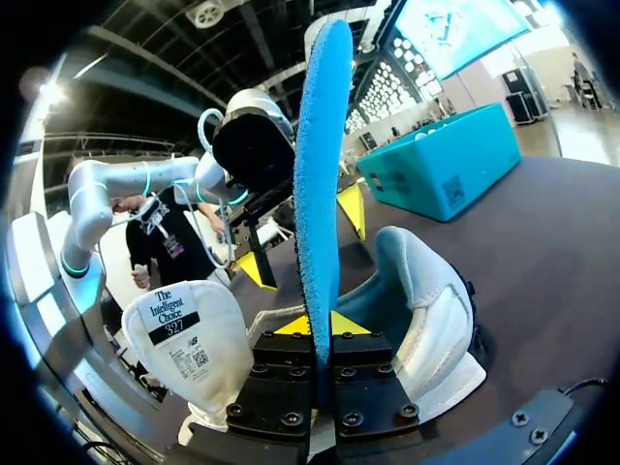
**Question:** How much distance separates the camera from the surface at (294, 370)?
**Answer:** 0.064 m

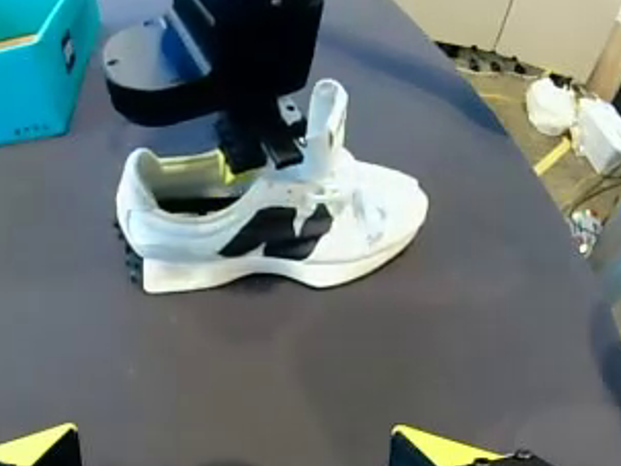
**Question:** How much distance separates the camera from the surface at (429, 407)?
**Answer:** 0.340 m

